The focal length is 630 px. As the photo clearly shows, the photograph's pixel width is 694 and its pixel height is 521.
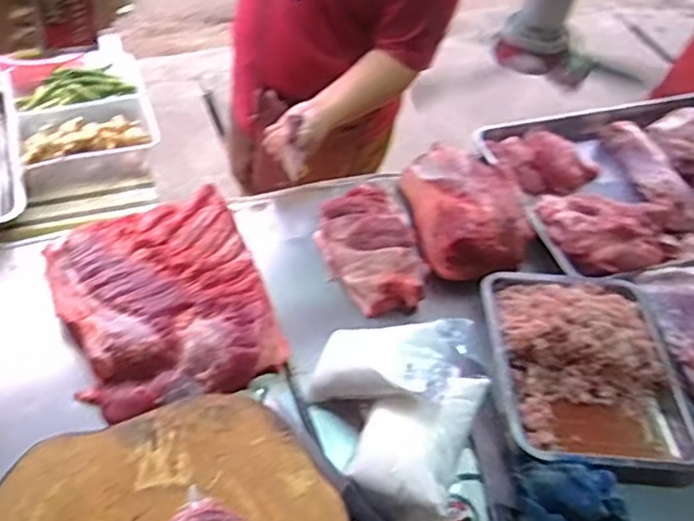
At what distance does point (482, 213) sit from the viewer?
41.51 inches

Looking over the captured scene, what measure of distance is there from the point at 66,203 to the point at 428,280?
2.084 feet

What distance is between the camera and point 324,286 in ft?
3.386

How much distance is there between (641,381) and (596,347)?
3.97 inches

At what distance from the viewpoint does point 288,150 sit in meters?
0.907

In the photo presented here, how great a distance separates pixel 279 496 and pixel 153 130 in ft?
2.288

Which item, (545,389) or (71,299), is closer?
(71,299)

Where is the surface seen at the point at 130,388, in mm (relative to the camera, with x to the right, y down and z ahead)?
(-295, 173, 810)

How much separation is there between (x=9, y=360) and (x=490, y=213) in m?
0.767

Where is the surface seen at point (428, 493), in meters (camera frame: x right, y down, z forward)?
(0.087, 0.265, 0.737)

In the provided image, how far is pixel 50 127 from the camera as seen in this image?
1065 millimetres

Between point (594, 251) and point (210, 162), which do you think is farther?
point (210, 162)

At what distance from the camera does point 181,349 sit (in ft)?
2.818

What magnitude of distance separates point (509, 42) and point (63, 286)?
2.240ft

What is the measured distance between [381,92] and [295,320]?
1.305 feet

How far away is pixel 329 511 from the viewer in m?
0.710

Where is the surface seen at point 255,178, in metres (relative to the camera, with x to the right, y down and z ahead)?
(-0.199, -0.173, 1.310)

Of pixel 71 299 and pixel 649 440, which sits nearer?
pixel 71 299

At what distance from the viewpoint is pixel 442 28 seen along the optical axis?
3.499 feet

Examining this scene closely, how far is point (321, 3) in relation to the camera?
106.5cm

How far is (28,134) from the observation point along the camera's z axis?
42.89 inches

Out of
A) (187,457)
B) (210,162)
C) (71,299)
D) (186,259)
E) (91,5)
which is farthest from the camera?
(210,162)

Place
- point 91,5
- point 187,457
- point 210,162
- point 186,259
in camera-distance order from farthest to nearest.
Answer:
point 210,162 → point 186,259 → point 187,457 → point 91,5
